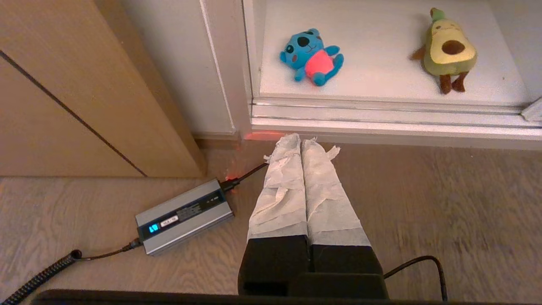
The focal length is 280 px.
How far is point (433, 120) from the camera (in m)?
0.769
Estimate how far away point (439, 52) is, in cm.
76.7
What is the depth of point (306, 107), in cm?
79.3
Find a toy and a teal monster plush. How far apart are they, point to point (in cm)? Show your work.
Toy: at (446, 53), depth ≈ 77.0 cm
Teal monster plush: at (305, 55), depth ≈ 76.7 cm
Offset in the image plane ≈ 40.1 cm
Depth offset = 77.0 − 76.7 = 0.3 cm
Straight-line distance = √(offset in the image plane² + depth offset²) = √(40.1² + 0.3²) = 40.1 cm
